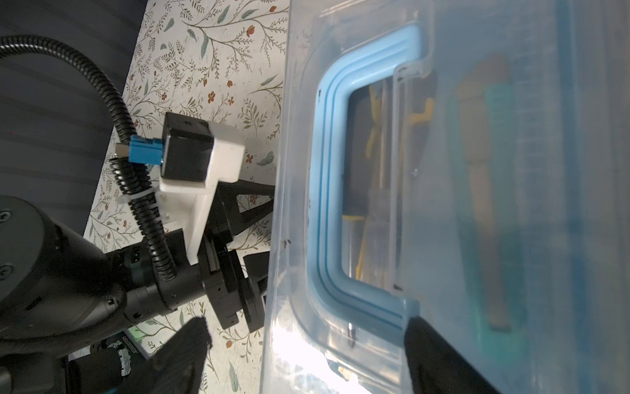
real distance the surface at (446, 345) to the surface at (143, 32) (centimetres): 67.1
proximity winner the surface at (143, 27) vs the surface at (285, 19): surface at (285, 19)
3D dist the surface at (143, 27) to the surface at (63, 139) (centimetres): 26.7
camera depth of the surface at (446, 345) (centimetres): 8.0
